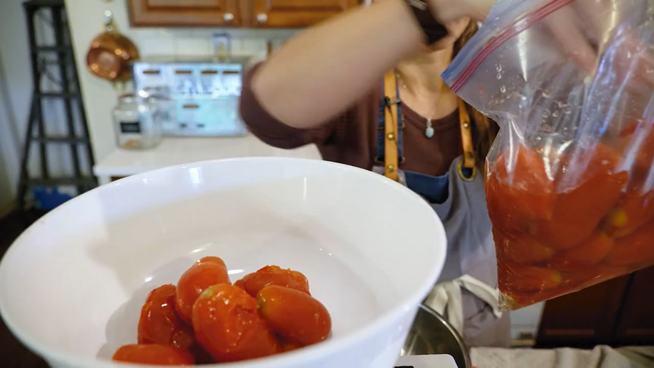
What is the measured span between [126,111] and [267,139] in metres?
1.01

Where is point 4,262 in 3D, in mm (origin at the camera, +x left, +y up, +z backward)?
(166, -41, -235)

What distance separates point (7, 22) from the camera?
2064 millimetres

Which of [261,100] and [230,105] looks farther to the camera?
[230,105]

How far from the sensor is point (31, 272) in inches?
9.9

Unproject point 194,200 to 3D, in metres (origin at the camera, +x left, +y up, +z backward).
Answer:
(0.10, -0.01, -0.35)

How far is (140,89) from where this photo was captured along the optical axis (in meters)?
1.49

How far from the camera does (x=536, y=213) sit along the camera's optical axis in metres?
0.28

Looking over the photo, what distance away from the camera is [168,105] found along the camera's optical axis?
1494 millimetres

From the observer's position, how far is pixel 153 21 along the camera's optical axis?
1.37 m

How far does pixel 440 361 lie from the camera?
0.35 m

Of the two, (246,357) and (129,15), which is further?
(129,15)

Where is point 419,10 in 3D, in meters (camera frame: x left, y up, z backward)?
(-0.08, 0.16, -0.41)

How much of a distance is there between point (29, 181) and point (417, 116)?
208 centimetres

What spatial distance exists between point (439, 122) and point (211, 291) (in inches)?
22.7

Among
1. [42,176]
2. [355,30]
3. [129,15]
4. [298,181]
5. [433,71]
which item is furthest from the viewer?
[42,176]

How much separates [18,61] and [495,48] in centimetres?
244

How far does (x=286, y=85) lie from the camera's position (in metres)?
0.49

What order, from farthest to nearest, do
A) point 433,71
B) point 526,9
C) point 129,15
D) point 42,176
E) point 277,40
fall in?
point 42,176, point 277,40, point 129,15, point 433,71, point 526,9

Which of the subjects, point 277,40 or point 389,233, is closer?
point 389,233

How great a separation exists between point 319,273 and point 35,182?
2.27m

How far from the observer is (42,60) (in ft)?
6.63

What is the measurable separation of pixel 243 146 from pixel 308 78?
1014 millimetres
